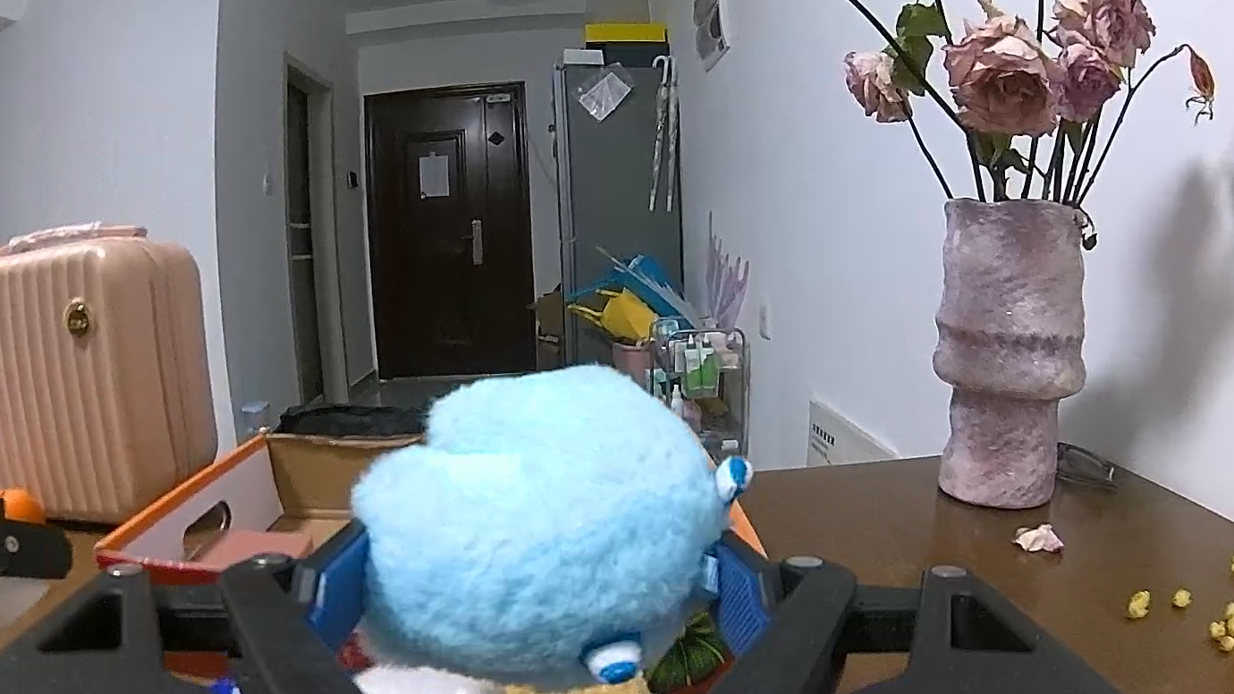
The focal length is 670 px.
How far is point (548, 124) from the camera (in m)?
4.519
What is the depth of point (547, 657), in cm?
10.9
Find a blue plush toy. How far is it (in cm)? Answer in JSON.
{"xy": [538, 543], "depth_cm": 11.1}
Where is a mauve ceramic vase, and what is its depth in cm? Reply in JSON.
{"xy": [1010, 312], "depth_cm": 39.6}
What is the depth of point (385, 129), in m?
4.541
